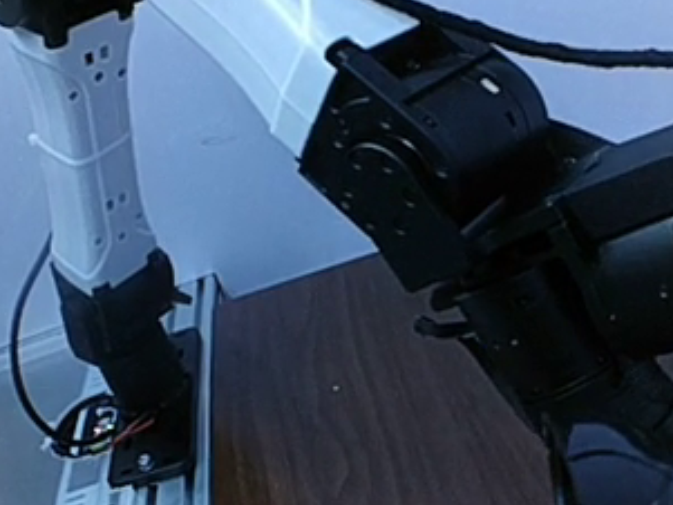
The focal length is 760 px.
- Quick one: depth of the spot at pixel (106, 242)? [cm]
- 50 centimeters
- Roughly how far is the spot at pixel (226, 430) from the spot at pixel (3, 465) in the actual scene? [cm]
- 22 centimeters
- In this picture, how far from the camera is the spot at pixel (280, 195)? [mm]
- 780 millimeters
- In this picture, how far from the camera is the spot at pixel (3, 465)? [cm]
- 60 centimeters
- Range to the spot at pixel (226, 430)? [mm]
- 556 millimeters
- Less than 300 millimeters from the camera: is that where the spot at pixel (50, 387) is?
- No
